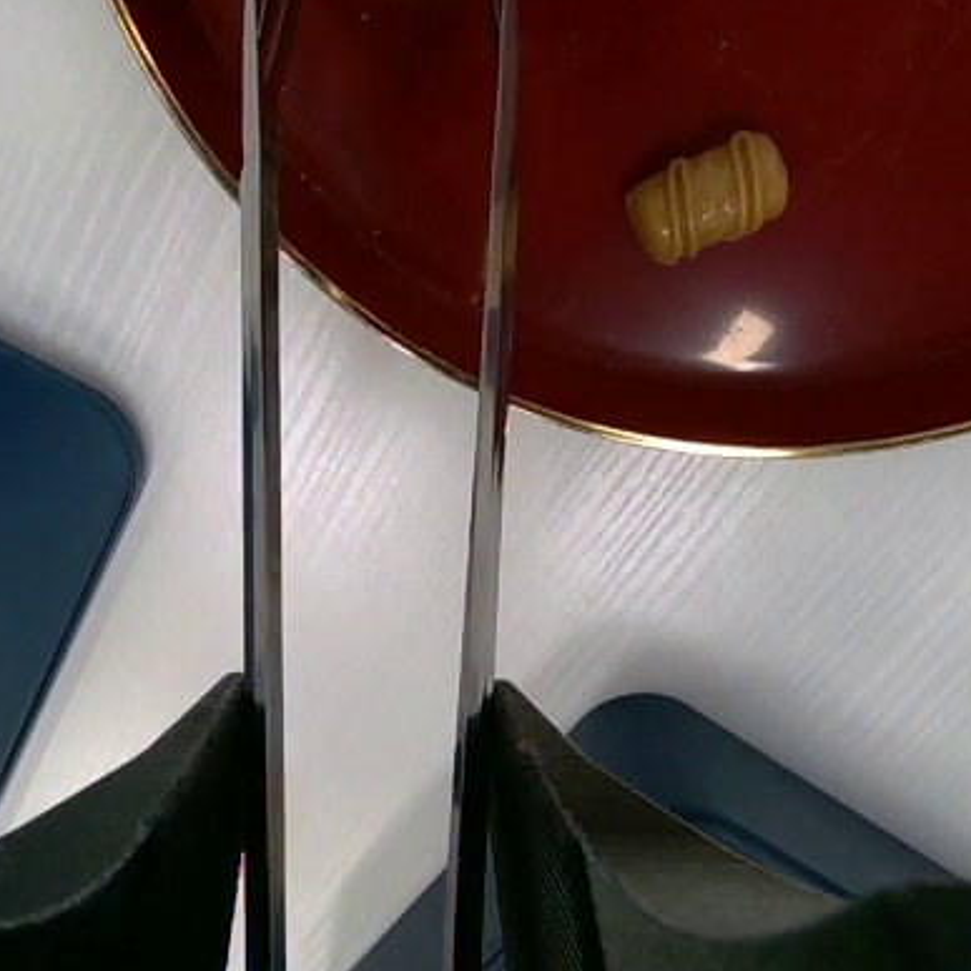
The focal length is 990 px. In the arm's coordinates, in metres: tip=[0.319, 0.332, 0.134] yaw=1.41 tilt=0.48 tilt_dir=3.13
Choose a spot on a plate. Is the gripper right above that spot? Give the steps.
Plate: pixel (969, 264)
Spot straight below the gripper: (410, 469)
Offset right in the picture: about 0.126 m
Offset up in the picture: about 0.054 m
Picture right, in the arm's axes = (cos(yaw), sin(yaw)) = (cos(1.41), sin(1.41)) = (0.160, 0.987)
Picture up, in the arm's axes = (-sin(yaw), cos(yaw)) = (-0.987, 0.160)
Move = offset right * picture right + offset up * picture up = 0.126 * (0.160, 0.987) + 0.054 * (-0.987, 0.160) = (-0.033, 0.133) m
Target = tip + move = (0.319, 0.332) + (-0.033, 0.133) = (0.286, 0.465) m
Length of the move = sqrt((-0.033)^2 + 0.133^2) = 0.137 m
Lined up (within 0.02 m)? 0.137 >= 0.02, so no
